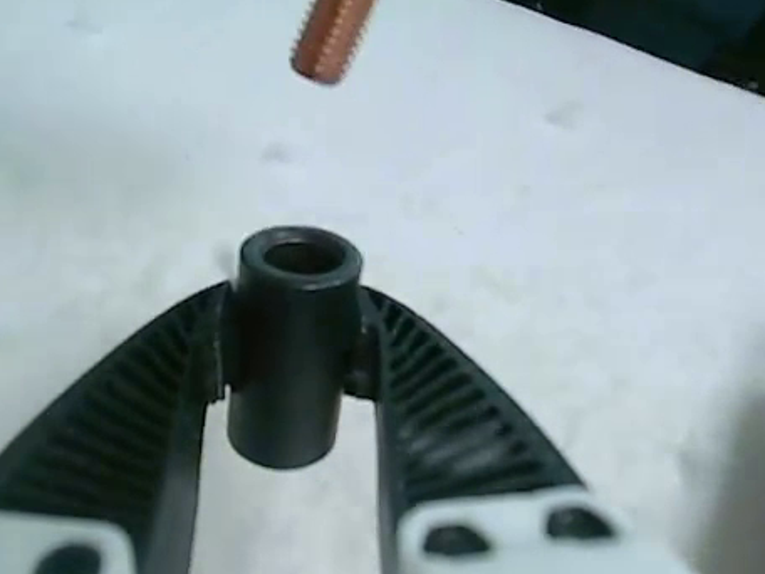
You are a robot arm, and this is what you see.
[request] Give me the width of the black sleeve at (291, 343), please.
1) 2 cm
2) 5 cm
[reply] 1
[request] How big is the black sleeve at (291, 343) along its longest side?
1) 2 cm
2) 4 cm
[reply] 2
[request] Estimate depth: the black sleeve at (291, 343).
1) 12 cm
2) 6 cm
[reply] 1
